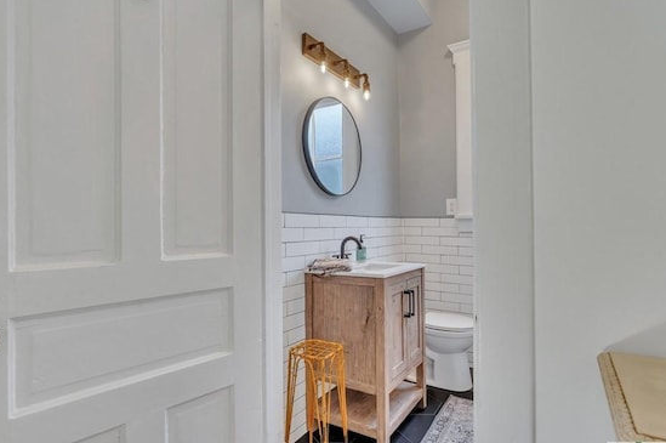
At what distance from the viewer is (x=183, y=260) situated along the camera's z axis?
1.06 meters

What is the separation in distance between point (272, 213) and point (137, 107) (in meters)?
0.53

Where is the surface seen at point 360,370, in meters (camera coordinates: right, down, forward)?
(0.15, 0.79, 1.84)

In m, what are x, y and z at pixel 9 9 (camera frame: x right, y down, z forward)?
(-0.70, -0.46, 0.80)

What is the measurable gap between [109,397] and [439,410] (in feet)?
6.28

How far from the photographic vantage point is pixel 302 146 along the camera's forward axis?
2.06 meters

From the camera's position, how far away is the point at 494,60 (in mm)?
773

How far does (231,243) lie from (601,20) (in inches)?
43.1

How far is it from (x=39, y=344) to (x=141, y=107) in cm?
63

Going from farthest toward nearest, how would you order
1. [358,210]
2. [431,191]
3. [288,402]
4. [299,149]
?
[431,191]
[358,210]
[299,149]
[288,402]

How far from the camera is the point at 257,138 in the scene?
127 centimetres

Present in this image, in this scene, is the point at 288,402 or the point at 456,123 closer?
the point at 288,402

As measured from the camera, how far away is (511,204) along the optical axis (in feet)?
2.42

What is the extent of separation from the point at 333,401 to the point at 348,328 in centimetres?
54

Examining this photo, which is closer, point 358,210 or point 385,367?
point 385,367

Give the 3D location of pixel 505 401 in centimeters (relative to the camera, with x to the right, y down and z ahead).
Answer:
(37, 39, 73)

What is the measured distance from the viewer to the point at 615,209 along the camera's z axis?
651 mm

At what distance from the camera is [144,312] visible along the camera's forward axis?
3.21 feet

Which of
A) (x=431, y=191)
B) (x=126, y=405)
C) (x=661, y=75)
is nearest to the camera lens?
(x=661, y=75)

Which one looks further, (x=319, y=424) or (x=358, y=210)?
(x=358, y=210)

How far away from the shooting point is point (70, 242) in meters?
0.87

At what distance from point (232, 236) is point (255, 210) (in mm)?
127

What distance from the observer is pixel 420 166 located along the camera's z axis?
10.2 feet
